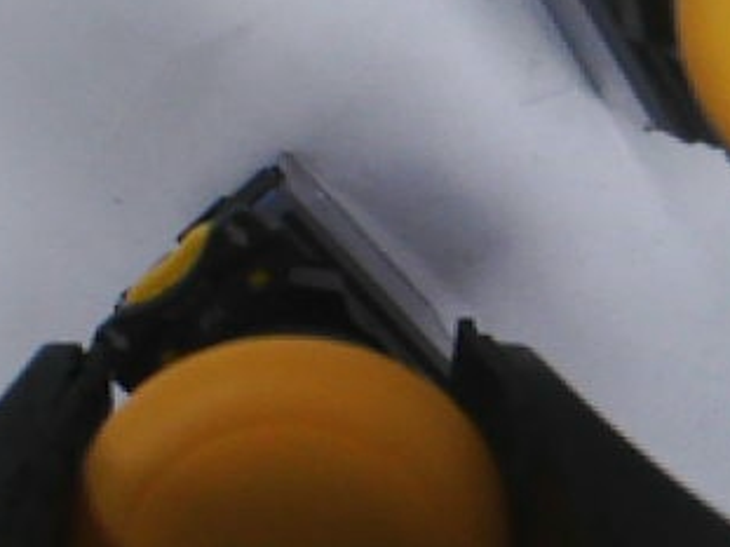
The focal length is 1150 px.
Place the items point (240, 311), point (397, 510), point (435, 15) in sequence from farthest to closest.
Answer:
1. point (435, 15)
2. point (240, 311)
3. point (397, 510)

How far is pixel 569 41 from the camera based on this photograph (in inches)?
6.23

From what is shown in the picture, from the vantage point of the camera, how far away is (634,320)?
0.573 ft

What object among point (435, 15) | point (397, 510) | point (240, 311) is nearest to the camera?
point (397, 510)

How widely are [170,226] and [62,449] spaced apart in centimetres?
6.8

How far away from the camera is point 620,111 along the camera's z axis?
165 millimetres

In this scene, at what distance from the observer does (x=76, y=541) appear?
99 mm

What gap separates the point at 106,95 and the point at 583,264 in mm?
73

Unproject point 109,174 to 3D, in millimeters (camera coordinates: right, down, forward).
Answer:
(-37, -14, 162)

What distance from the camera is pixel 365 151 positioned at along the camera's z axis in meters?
0.164

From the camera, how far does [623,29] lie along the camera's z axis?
0.126 meters

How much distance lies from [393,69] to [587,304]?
0.045 metres

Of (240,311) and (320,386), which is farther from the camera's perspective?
(240,311)

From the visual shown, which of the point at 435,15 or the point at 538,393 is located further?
the point at 435,15

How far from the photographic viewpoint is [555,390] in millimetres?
113

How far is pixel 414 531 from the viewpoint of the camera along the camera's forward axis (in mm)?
98

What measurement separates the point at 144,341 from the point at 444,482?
0.043 m

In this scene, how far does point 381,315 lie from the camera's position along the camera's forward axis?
13.1 centimetres

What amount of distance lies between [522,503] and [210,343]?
40 millimetres

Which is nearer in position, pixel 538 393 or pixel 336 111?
pixel 538 393

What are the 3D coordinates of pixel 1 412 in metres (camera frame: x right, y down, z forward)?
(-0.033, 0.013, 0.105)

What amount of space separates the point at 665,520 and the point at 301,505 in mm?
28

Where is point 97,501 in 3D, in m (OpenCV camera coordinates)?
(-0.023, 0.019, 0.098)
